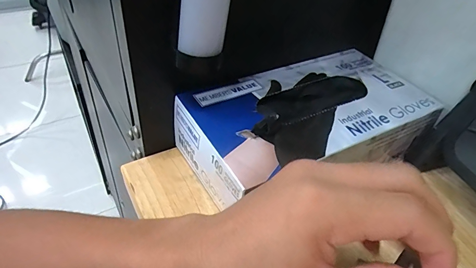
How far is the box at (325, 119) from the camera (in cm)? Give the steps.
Opposite edges: (185, 159), (424, 91)
Physical span ≈ 23.5 cm
Apparent span = √((424 - 185)² + (159 - 91)²) = 248 px
Focal length ≈ 340 px
Distance = focal length · physical span / apparent span = 340 · 23.5 / 248 = 32.2 cm
